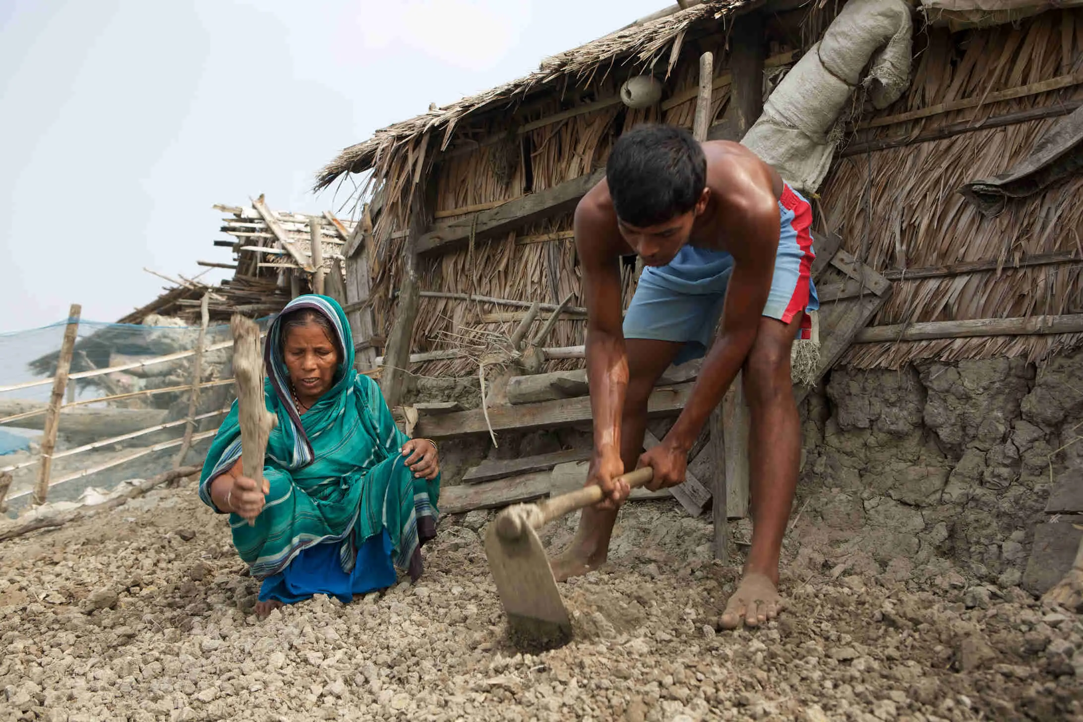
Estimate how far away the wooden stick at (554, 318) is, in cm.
411.5
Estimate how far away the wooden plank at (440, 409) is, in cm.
424.6
